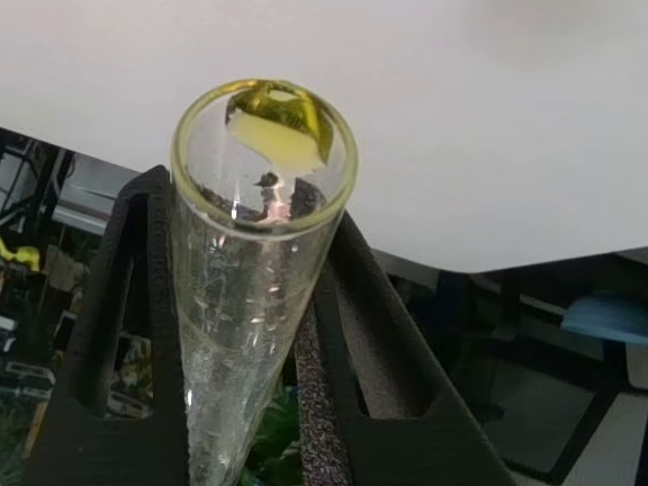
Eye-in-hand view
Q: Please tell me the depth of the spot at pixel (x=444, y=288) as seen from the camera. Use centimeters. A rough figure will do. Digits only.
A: 219
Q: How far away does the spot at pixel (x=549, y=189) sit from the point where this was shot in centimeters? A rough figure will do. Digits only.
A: 31
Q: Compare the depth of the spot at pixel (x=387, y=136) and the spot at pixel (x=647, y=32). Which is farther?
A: spot at pixel (x=387, y=136)
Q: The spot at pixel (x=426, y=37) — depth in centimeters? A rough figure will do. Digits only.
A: 21
